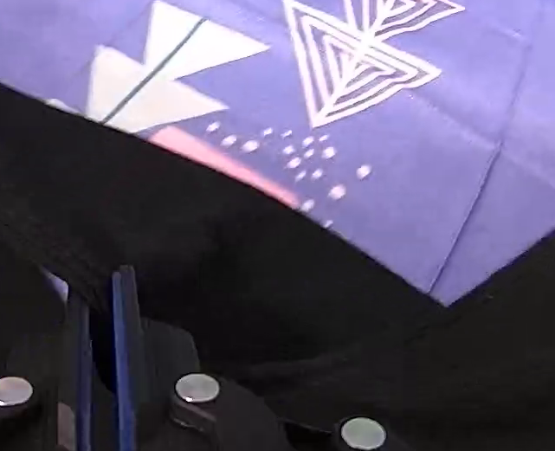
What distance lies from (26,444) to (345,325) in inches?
6.49

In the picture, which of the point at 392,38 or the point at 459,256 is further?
the point at 392,38

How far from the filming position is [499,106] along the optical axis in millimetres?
296

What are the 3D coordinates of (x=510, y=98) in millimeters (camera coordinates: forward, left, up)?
(297, -146, 69)

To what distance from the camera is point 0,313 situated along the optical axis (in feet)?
0.762

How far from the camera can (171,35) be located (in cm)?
32.7

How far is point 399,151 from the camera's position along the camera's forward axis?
0.946 ft

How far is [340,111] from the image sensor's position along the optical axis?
0.986 feet

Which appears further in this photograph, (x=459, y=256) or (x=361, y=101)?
(x=361, y=101)

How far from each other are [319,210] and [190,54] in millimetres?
133

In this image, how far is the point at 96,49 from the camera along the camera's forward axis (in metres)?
0.322

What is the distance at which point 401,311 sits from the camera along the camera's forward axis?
9.04 inches

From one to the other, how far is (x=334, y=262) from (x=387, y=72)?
13.0cm

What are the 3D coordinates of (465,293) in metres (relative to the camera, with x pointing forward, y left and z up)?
(0.253, -0.095, -0.035)

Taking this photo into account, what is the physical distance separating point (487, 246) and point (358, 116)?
4.05 inches

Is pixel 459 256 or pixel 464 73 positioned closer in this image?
pixel 459 256

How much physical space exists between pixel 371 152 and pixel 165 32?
155 millimetres

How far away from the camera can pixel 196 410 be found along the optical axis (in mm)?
81

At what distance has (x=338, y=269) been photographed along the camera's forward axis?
240mm

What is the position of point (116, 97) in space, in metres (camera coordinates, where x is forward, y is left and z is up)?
(0.306, 0.096, 0.078)

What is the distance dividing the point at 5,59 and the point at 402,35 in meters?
0.268
